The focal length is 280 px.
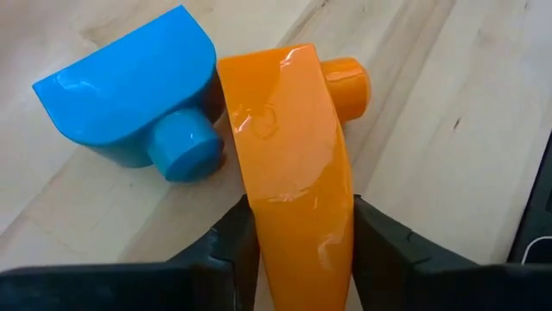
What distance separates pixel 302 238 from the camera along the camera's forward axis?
0.087 metres

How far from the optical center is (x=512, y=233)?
0.122 m

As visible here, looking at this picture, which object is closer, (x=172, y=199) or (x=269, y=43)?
(x=172, y=199)

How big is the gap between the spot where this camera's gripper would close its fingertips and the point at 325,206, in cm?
2.2

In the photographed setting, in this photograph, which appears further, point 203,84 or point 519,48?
point 519,48

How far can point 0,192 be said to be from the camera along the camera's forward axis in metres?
0.117

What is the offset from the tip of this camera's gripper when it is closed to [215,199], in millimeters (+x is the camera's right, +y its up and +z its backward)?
(-37, 2, -10)

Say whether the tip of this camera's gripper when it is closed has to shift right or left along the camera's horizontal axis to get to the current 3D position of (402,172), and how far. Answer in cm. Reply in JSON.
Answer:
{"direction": "right", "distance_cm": 4.7}

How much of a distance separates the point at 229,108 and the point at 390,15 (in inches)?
4.56

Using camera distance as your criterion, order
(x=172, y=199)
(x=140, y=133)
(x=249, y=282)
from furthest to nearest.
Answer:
(x=172, y=199) > (x=140, y=133) > (x=249, y=282)

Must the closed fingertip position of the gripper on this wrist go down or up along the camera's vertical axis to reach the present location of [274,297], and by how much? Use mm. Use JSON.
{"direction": "down", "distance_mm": 24}

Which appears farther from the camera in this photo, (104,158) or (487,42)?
(487,42)

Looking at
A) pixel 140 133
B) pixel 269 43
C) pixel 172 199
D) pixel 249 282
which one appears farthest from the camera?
pixel 269 43

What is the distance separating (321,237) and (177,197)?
0.066m

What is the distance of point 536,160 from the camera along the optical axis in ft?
0.435

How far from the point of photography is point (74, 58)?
136mm

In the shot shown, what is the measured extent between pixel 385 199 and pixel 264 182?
0.063m

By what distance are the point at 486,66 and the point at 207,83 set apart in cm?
14.5

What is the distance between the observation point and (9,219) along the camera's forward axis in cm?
11.4

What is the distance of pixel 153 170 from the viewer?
12.2 cm

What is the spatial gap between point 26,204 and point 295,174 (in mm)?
115

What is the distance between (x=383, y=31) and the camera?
0.492ft

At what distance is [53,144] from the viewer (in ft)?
0.405

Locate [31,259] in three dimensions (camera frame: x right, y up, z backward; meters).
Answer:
(-0.098, -0.040, -0.110)

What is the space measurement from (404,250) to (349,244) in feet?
0.085

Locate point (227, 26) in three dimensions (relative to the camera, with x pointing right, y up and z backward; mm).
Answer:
(-27, 69, -146)

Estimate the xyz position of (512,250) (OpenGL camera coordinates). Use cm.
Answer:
(10.0, -3.9, -11.8)
